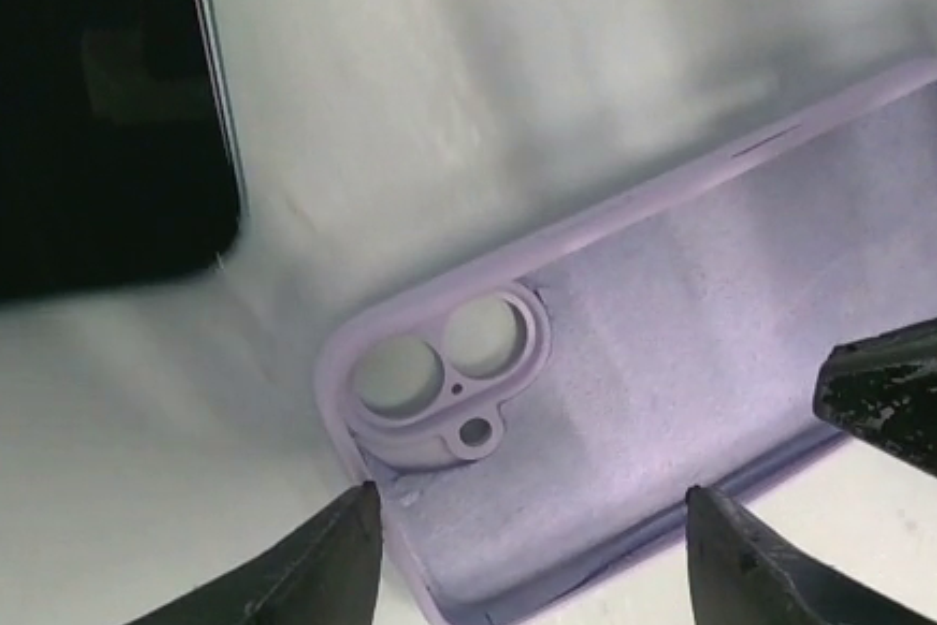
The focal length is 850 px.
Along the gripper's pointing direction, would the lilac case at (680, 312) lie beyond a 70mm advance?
No

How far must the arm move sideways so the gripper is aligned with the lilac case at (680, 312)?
It comes to 3.1cm to the right.

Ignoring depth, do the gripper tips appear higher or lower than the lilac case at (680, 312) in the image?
In the image, the gripper tips appear lower than the lilac case at (680, 312).

